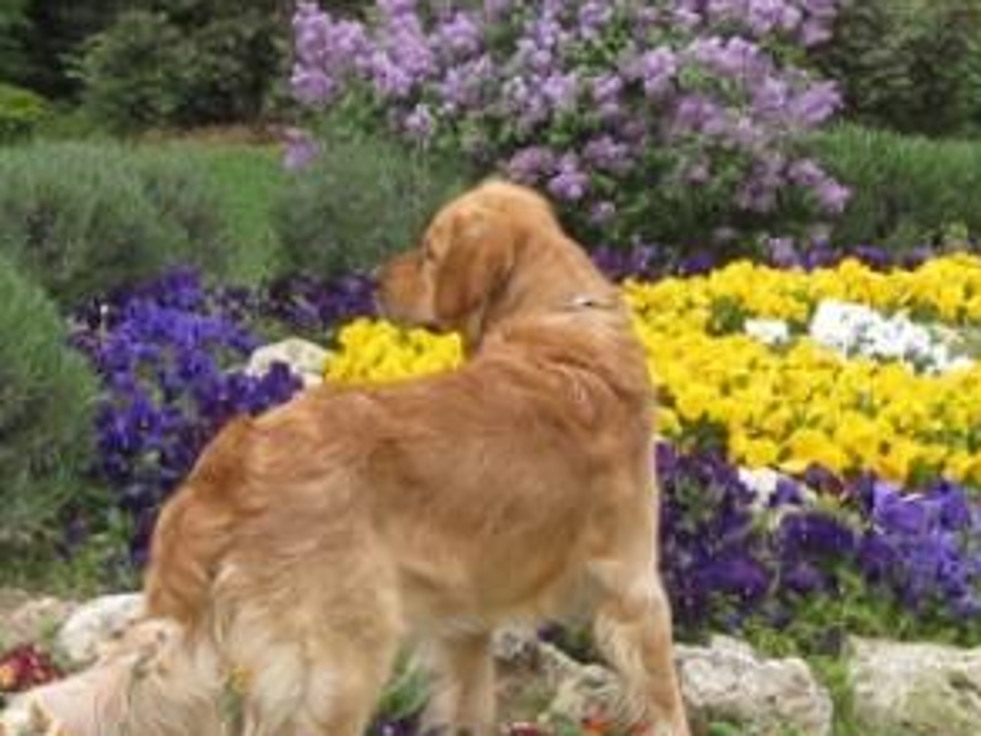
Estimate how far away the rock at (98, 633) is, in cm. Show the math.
Edge pixels: (64, 662), (137, 592)
True size ≈ 20.9 cm
Size in the image = sqrt((137 - 64)^2 + (662 - 592)^2) = 101 px
Focal length ≈ 2520 px
Depth = focal length * true size / size in the image = 2520 * 20.9 / 101 = 521.5 cm
